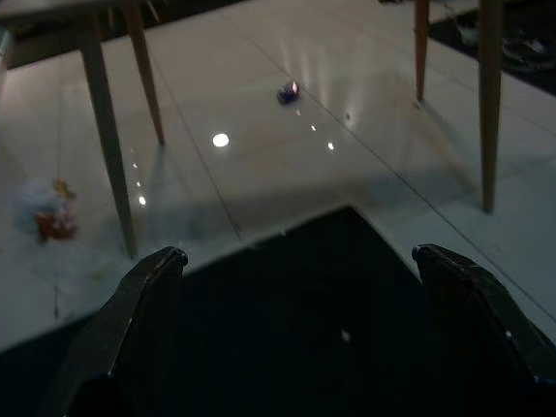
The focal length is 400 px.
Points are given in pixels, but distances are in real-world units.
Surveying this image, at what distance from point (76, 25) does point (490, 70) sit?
87.3cm

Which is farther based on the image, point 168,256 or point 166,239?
point 166,239

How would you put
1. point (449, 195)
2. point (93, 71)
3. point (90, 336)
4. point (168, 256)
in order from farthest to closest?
point (449, 195) → point (93, 71) → point (168, 256) → point (90, 336)

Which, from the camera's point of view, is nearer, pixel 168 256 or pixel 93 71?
pixel 168 256

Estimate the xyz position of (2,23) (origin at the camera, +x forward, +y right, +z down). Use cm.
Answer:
(71.2, -50.5, -33.9)

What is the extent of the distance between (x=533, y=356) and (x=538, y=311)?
970mm

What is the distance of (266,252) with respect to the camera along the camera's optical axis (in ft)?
3.43

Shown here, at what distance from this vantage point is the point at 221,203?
1.20 m

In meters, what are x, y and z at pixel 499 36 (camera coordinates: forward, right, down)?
(0.832, 0.468, -0.364)

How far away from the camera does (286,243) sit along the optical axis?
1.06 meters

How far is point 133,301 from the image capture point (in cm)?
7.8

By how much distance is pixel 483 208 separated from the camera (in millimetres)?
1063

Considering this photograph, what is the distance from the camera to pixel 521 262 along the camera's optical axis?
3.093 feet

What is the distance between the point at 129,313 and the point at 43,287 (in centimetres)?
117.6

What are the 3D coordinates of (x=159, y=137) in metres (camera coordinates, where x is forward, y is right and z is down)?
(1.428, -0.432, -0.260)

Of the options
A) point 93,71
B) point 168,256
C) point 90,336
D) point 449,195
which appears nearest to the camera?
point 90,336

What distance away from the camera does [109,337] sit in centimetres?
7.0

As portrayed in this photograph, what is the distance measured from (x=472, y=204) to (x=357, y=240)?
33.7 cm

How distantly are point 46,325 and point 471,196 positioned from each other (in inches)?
46.12

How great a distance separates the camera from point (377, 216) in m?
1.09

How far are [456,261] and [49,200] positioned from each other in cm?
138.8

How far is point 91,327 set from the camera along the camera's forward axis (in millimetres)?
73

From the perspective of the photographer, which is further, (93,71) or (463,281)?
(93,71)
